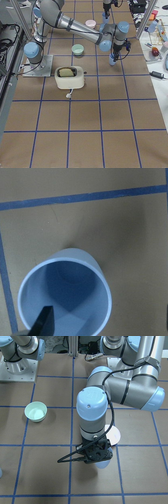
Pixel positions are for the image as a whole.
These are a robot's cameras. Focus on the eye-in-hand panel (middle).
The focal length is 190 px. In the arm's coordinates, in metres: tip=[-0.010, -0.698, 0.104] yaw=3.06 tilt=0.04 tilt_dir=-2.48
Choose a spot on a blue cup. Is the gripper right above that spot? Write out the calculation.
Blue cup: at (65, 294)
Going straight down, the gripper lands at: (109, 308)
Gap right in the image ≈ -0.049 m
Gap up in the image ≈ -0.014 m (measured in the arm's xy plane; from this camera angle, the point appears above the landing spot)
Image right, in the arm's axes = (cos(yaw), sin(yaw)) = (cos(3.06), sin(3.06)) = (-0.997, 0.082)
Image up, in the arm's axes = (-sin(yaw), cos(yaw)) = (-0.082, -0.997)
Move = gap right * image right + gap up * image up = -0.049 * (-0.997, 0.082) + (-0.014) * (-0.082, -0.997) = (0.050, 0.010) m
New position = tip + move = (-0.010, -0.698) + (0.050, 0.010) = (0.040, -0.688) m
Distance to move = sqrt(0.050^2 + 0.010^2) = 0.051 m
Lined up (within 0.02 m)? 0.051 >= 0.02, so no
